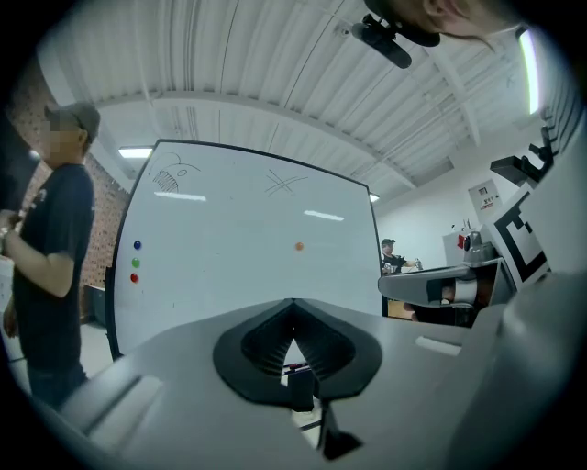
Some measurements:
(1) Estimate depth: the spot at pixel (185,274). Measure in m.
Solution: 0.367 m
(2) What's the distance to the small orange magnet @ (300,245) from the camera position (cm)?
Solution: 54.8 cm
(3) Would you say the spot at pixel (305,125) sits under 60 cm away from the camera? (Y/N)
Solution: N
